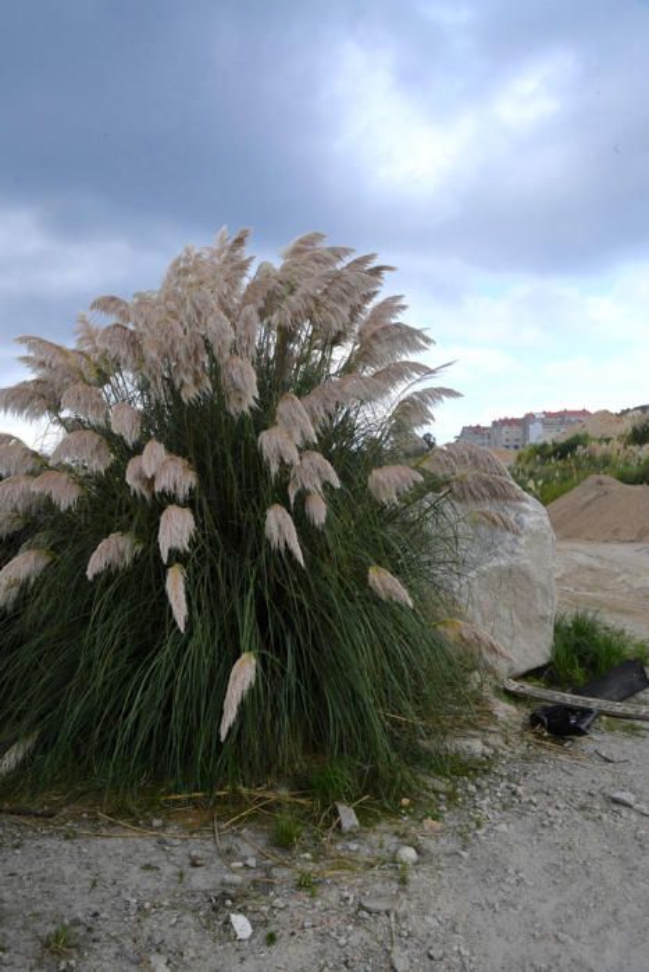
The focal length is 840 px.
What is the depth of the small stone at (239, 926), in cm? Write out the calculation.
Edge pixels: (236, 912), (246, 940)
Actual span ≈ 8.5 cm
Span in the image = sqrt((246 - 236)^2 + (940 - 912)^2) = 30 px
Distance = focal length * actual span / span in the image = 840 * 8.5 / 30 = 238.0 cm
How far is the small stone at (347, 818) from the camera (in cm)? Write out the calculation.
Edge pixels: (343, 803), (348, 833)
Actual span ≈ 11.0 cm
Span in the image = sqrt((348 - 343)^2 + (833 - 803)^2) = 30 px
Distance = focal length * actual span / span in the image = 840 * 11.0 / 30 = 308.0 cm
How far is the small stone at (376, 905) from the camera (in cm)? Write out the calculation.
Edge pixels: (359, 905), (398, 905)
Actual span ≈ 11.8 cm
Span in the image = 398 - 359 = 39 px
Distance = focal length * actual span / span in the image = 840 * 11.8 / 39 = 254.2 cm
